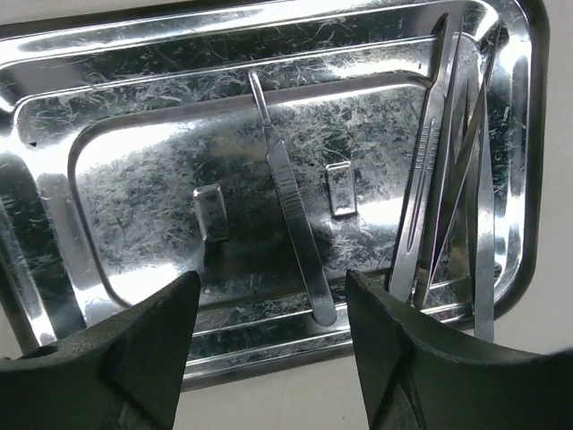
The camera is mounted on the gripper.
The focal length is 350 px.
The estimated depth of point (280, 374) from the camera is 18.4 centimeters.
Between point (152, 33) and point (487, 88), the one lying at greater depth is point (487, 88).
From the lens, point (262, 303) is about 17.2 centimeters away.
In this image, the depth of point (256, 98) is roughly 14.6 centimeters.
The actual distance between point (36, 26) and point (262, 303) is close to 14.5 centimeters.
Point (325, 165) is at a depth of 15.7 centimeters.
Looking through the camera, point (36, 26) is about 12.8 centimeters away.
